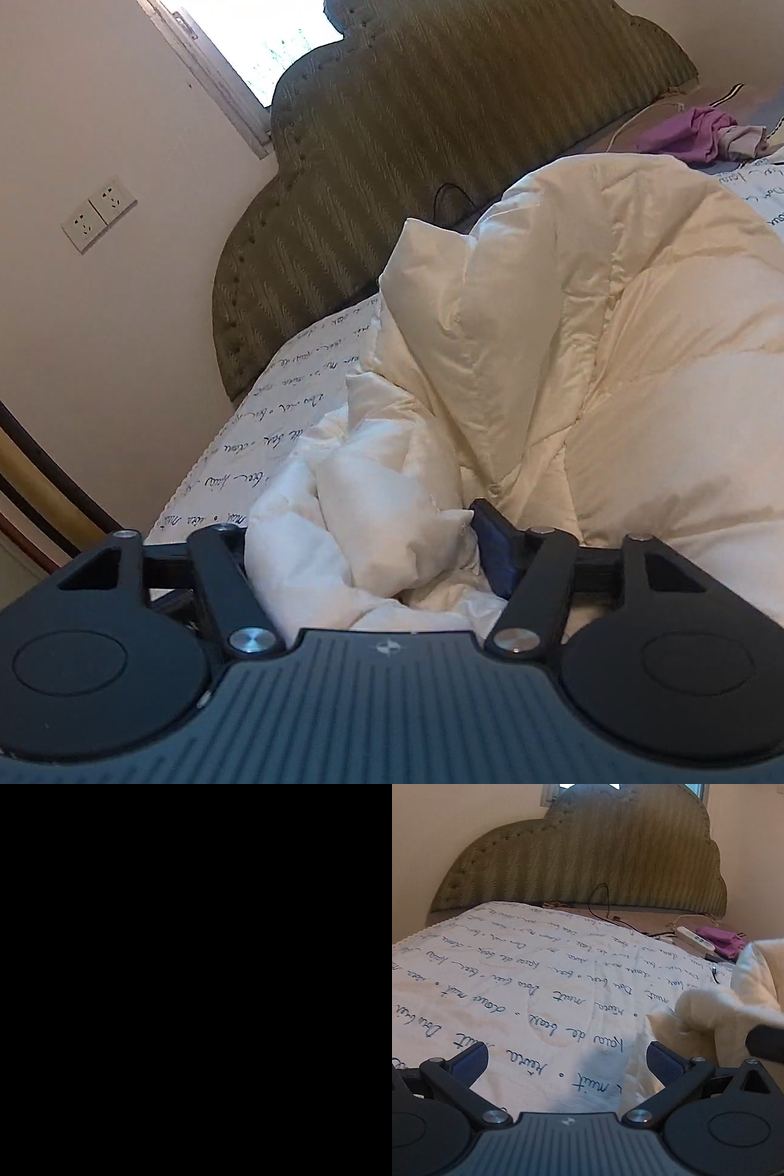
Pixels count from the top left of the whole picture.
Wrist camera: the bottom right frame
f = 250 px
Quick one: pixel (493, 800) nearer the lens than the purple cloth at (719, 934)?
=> yes
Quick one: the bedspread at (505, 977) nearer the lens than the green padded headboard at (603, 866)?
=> yes
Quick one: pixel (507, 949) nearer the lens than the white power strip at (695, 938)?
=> yes
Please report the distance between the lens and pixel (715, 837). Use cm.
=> roughly 139 cm
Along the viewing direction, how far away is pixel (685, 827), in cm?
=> roughly 114 cm
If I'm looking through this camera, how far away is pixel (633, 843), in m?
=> roughly 1.00 m
